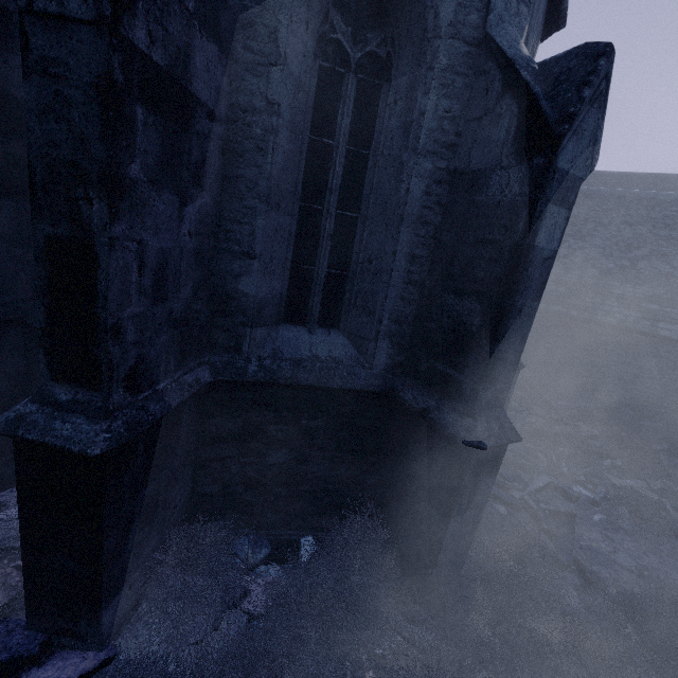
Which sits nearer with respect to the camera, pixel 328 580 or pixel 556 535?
pixel 328 580

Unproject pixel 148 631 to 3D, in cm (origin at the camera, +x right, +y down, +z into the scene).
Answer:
(-166, 256, 296)

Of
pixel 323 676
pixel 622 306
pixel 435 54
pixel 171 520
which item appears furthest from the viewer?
pixel 622 306

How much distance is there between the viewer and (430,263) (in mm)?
3584

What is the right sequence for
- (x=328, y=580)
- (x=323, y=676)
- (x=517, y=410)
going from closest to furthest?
1. (x=323, y=676)
2. (x=328, y=580)
3. (x=517, y=410)

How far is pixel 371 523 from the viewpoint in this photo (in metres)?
3.99

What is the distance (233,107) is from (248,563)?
458 cm

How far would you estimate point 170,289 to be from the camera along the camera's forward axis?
267 cm

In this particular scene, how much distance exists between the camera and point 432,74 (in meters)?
3.11

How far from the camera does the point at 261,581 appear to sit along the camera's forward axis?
148 inches

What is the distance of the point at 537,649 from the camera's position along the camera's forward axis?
343 centimetres

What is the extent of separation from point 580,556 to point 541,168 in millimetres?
5302

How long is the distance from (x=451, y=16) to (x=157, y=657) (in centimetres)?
601

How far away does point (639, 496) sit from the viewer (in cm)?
632

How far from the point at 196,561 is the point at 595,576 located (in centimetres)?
512

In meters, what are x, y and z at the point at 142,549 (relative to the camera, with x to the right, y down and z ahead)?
(-1.70, 1.82, 2.93)

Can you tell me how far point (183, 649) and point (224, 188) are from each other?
396cm

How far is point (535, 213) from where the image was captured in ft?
8.93

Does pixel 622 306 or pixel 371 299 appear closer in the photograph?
pixel 371 299

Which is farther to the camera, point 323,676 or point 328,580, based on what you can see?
point 328,580

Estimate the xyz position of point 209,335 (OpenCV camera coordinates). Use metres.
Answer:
(-1.33, -0.04, 3.47)

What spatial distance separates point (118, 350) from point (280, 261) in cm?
185

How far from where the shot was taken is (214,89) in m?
2.67
